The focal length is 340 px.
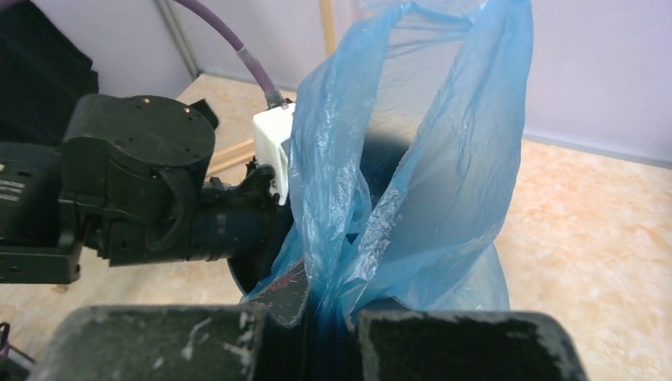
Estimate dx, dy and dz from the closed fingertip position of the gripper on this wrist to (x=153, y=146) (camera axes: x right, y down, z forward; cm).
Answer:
(-8.8, -4.4, 2.3)

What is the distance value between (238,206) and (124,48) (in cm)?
76.3

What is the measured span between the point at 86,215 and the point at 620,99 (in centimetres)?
78.0

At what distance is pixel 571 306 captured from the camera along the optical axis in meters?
0.49

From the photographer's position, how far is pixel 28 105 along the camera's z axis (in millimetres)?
424

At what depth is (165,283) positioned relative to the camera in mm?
572

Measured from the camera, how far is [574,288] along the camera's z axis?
1.662 ft

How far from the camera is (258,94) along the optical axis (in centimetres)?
86.9

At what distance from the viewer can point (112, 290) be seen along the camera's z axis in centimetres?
57.2

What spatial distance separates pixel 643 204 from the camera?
0.58 m

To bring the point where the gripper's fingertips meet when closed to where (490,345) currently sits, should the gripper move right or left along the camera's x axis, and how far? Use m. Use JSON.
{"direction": "right", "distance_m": 0.018}

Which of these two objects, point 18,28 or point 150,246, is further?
point 18,28

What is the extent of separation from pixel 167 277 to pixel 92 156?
47.2 centimetres

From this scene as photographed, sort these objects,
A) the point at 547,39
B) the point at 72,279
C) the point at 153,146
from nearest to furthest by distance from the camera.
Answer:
the point at 153,146 < the point at 72,279 < the point at 547,39

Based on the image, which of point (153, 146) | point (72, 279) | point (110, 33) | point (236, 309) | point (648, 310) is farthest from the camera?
point (110, 33)

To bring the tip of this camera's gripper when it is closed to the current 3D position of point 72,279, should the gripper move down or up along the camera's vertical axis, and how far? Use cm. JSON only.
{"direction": "down", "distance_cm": 3.3}

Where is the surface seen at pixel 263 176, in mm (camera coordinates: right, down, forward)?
(-54, -12, 256)

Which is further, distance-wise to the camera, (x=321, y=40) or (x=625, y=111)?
(x=321, y=40)

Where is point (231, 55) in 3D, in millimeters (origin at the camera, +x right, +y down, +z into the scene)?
(-275, -358, 888)

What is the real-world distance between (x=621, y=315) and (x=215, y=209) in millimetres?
566

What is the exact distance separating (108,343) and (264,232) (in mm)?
233

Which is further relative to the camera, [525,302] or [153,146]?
[525,302]

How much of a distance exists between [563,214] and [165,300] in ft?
2.24

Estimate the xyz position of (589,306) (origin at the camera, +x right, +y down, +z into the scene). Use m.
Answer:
(0.366, 0.164, 0.490)

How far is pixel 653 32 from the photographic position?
0.51m

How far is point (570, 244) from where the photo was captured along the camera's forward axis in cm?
55.0

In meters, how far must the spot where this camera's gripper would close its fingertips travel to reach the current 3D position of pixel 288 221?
0.11
